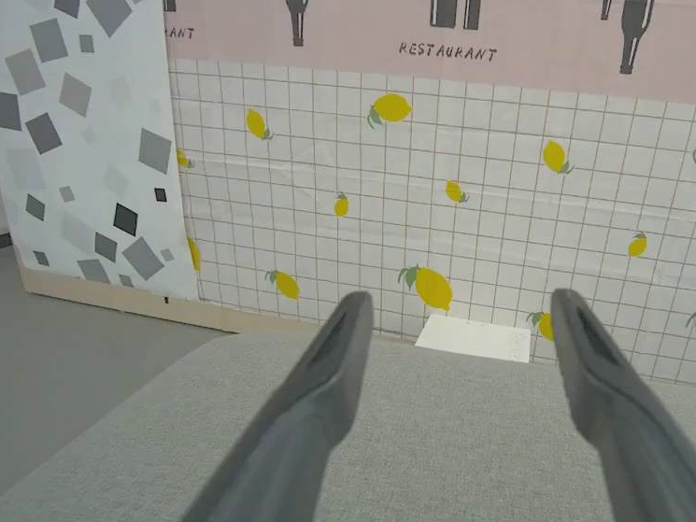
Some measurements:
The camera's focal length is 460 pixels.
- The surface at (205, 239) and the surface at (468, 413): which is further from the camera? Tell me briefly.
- the surface at (205, 239)
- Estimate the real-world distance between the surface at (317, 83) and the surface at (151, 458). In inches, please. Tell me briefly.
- I get 28.4 inches.
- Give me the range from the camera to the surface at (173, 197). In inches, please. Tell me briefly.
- It's about 43.1 inches away.
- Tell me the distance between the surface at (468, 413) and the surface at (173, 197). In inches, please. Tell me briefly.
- My estimate is 36.3 inches.
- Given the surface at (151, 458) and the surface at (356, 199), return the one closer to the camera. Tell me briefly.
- The closer one is the surface at (151, 458).
